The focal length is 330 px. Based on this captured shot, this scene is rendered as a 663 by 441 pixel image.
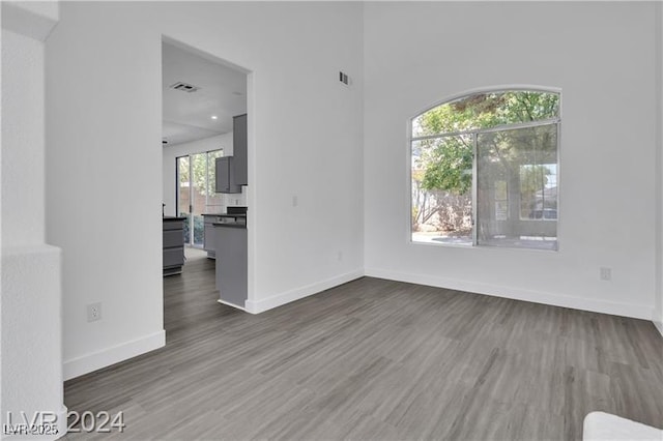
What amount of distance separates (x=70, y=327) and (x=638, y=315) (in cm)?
474

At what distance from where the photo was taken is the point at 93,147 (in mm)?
2213

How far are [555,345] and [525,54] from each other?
3.11 meters

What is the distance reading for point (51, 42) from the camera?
2.02 m

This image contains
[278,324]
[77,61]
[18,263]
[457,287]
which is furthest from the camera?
[457,287]

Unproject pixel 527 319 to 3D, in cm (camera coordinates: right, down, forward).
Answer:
(189, 95, 322)

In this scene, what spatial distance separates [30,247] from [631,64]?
487 centimetres

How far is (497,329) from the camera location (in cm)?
295

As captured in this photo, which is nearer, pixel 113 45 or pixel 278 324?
pixel 113 45

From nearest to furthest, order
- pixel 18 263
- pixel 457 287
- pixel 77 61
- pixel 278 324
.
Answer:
pixel 18 263, pixel 77 61, pixel 278 324, pixel 457 287

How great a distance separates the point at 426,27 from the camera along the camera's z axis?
4.48 m

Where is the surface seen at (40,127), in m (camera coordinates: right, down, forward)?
(-1.39, -0.44, 1.60)

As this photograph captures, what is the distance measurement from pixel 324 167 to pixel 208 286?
7.49ft

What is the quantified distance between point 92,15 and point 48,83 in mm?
569

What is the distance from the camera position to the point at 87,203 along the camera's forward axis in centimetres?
219

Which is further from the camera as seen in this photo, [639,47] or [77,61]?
[639,47]

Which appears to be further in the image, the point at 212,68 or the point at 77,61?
the point at 212,68

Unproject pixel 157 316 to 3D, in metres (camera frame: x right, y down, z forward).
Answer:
(-1.33, 0.73, 2.56)

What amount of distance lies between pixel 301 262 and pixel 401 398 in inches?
88.0

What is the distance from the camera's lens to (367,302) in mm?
3740

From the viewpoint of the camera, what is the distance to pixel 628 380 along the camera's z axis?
210cm

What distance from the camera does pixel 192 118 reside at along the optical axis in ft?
22.4

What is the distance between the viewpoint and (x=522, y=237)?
12.9 feet
